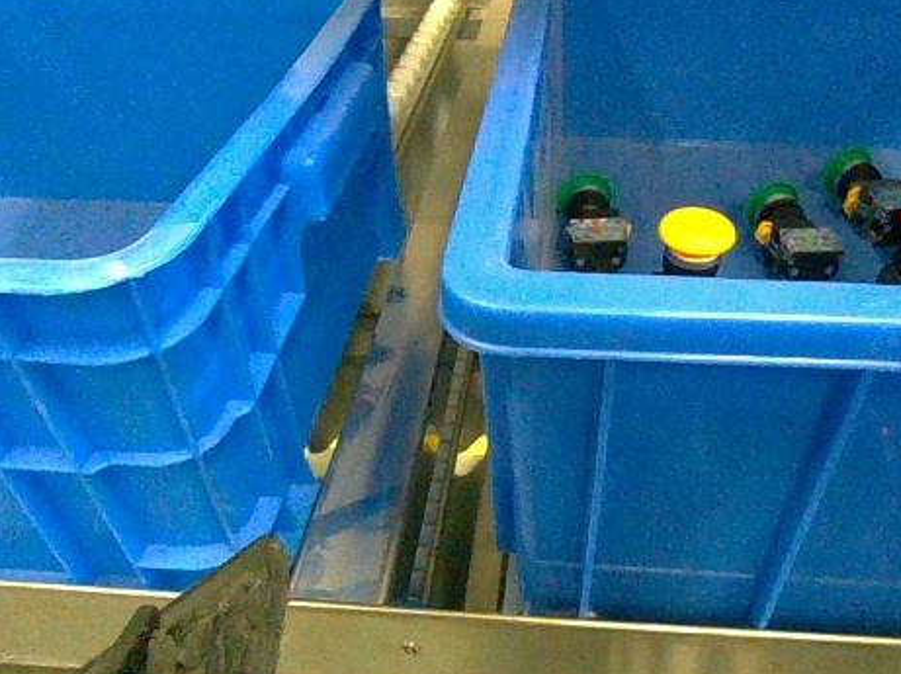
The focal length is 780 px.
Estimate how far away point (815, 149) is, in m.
0.629
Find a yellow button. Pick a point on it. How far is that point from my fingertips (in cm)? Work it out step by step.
Where the fingertips would meet: at (598, 556), depth ≈ 10.2 cm
Yellow button: at (696, 233), depth ≈ 43.1 cm
Forward = object depth - fingertip depth = 43.1 - 10.2 = 32.9 cm
Right of the fingertips ≈ 8.3 cm
Down from the fingertips ≈ -10.9 cm
Distance = √(forward² + right² + down²) = √(32.9² + 8.3² + (-10.9)²) = 35.6 cm
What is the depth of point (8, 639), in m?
0.288
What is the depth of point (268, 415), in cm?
30.2
